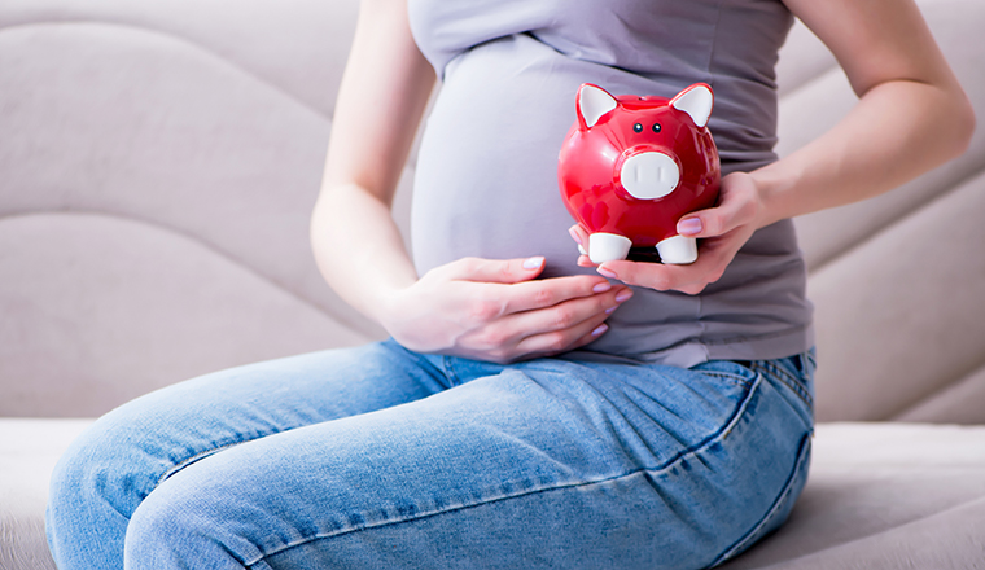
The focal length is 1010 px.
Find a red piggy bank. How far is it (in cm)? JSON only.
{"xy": [639, 170], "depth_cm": 69.0}
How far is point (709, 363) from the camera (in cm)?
78.9
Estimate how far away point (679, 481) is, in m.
0.724
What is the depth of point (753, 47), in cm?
84.3
